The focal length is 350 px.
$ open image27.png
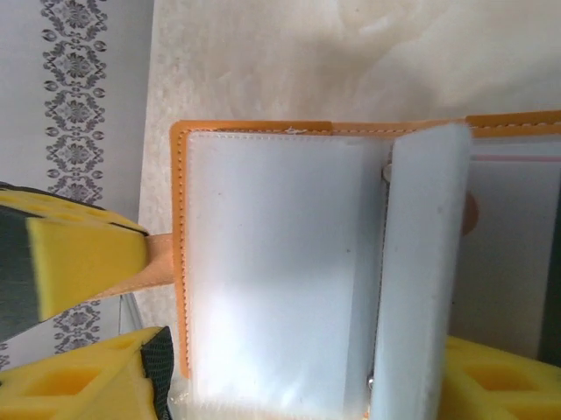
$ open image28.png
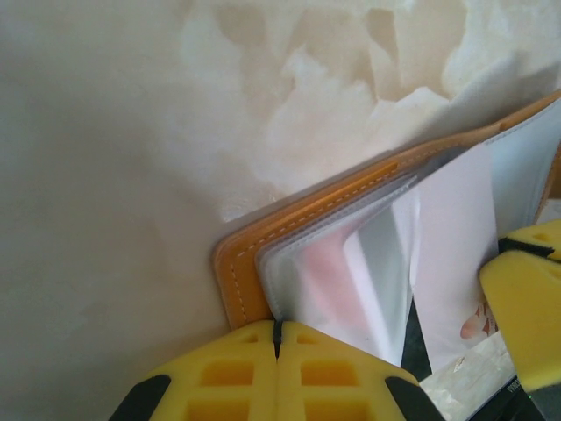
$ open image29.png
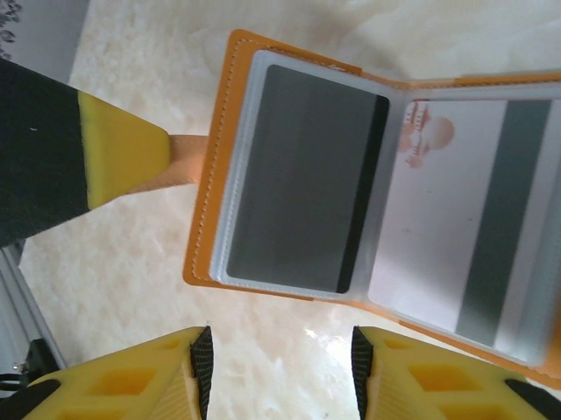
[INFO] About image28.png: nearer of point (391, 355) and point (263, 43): Point (263, 43).
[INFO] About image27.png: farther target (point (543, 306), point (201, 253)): Point (201, 253).
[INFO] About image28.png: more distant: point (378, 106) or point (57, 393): Point (378, 106).
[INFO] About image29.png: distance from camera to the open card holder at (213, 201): 135 millimeters.
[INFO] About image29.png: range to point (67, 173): 100 millimeters.
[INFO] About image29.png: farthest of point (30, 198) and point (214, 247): Point (214, 247).
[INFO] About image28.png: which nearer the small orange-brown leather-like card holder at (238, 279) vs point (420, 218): The small orange-brown leather-like card holder at (238, 279).
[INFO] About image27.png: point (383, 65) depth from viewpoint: 119 millimeters.
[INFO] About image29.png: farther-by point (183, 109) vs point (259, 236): 120 millimeters.
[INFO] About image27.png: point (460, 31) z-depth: 97 millimeters.
